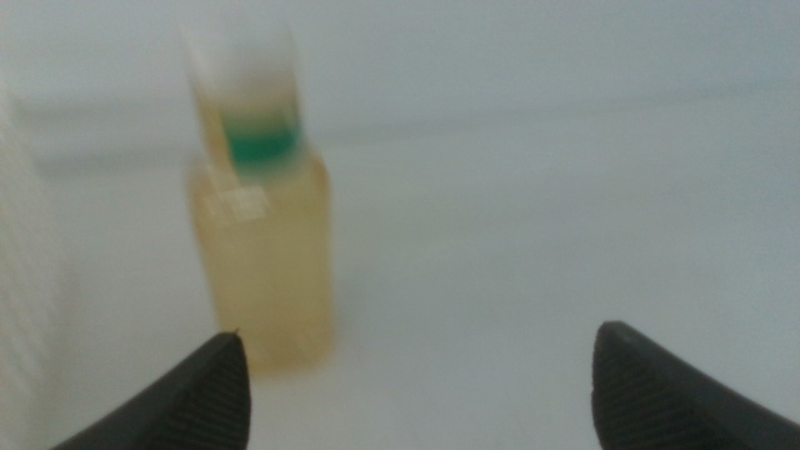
Q: Does the yellow bottle seen at (261,238) appear on the left or right relative to the tool tip?
A: left
Q: How far should I advance the hand so its fingertips are level with the yellow bottle seen at (261,238), in cm? Just the number.
A: 12.7
